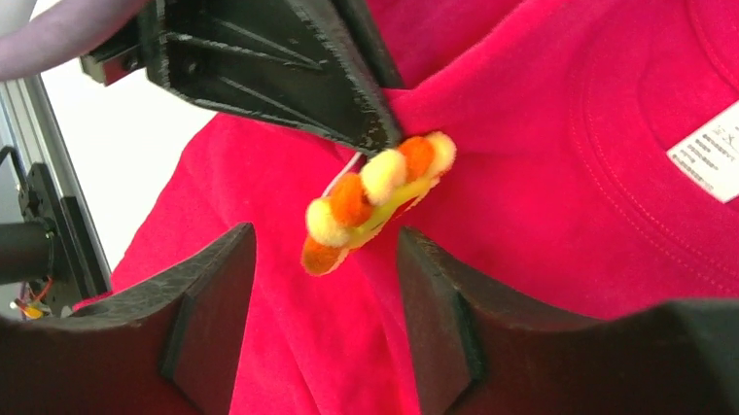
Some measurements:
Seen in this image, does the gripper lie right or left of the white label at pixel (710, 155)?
left

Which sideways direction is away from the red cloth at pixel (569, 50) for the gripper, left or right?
left

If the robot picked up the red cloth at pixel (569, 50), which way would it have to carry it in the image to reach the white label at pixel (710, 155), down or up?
down

